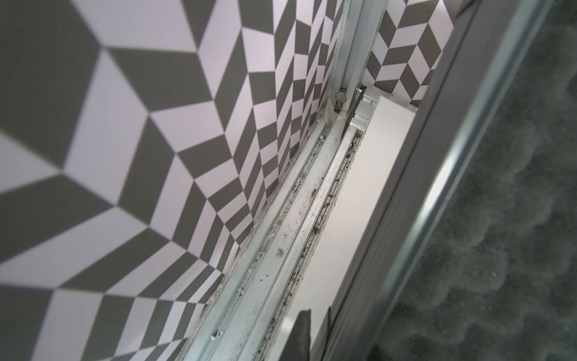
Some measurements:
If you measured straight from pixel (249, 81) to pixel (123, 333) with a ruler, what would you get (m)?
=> 0.13 metres
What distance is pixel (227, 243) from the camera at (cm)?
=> 18 centimetres
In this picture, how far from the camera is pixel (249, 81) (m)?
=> 0.12 metres
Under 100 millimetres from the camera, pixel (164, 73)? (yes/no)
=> Yes
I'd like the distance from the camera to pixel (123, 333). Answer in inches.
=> 4 inches
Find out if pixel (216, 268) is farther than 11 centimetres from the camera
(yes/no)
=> Yes
